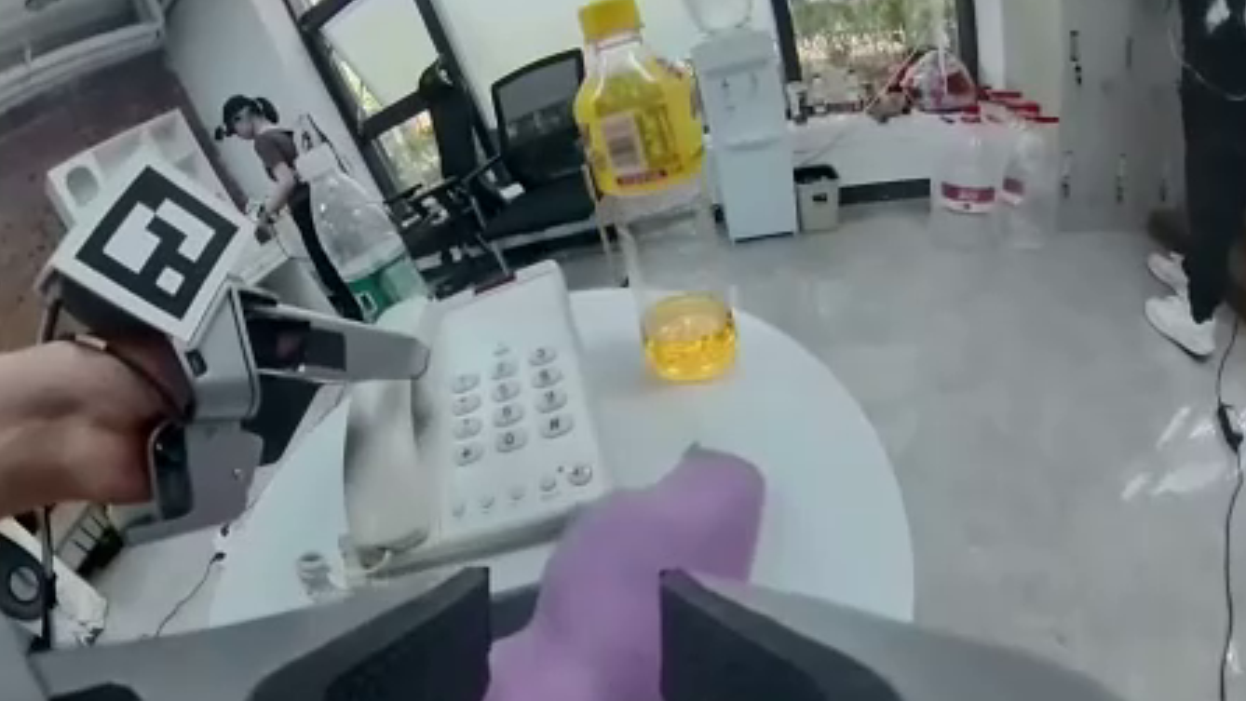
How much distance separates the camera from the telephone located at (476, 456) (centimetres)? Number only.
24.9
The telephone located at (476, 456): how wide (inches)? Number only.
6.3
